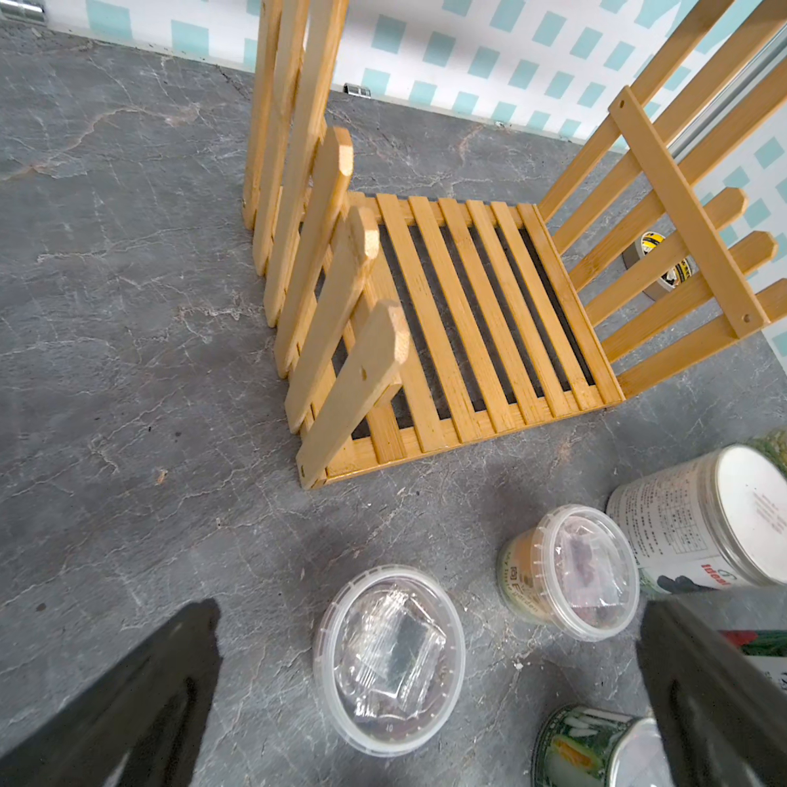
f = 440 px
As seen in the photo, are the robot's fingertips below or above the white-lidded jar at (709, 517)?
Below.

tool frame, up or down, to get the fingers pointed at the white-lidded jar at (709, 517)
Down.

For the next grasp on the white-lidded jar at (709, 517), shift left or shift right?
Right.

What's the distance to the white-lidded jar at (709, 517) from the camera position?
27.7cm.

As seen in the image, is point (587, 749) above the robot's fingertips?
No.

